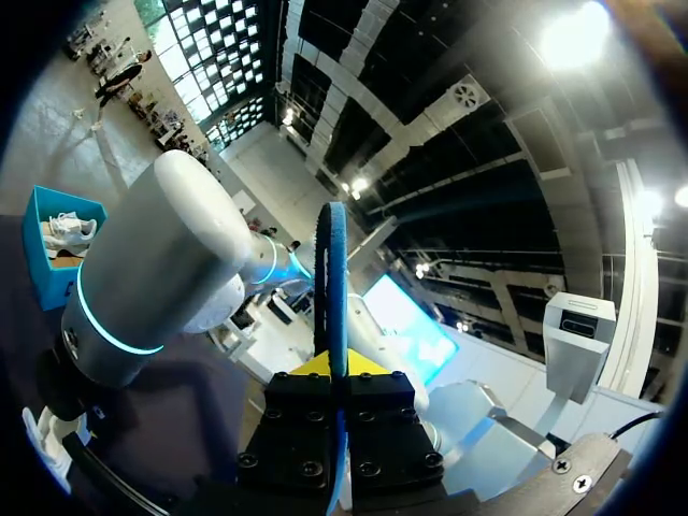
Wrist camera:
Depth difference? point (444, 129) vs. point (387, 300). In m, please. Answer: 1.39
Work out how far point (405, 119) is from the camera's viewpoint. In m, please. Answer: 3.86
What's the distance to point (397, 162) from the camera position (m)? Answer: 4.98
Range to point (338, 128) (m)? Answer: 5.66
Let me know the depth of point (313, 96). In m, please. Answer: 5.19
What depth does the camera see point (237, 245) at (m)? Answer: 0.12
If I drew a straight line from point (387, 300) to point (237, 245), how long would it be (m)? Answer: 1.94
